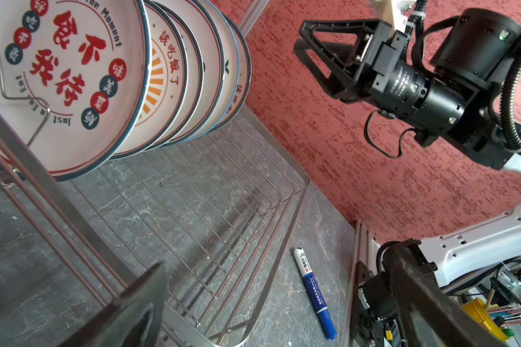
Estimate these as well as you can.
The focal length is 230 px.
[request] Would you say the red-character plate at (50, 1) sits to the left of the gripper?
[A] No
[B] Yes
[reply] [B]
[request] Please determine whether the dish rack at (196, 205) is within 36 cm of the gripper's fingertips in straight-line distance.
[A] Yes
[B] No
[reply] [A]
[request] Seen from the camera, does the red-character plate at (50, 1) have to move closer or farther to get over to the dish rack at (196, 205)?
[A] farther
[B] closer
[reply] [A]
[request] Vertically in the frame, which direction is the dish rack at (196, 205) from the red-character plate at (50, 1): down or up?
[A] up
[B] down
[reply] [B]
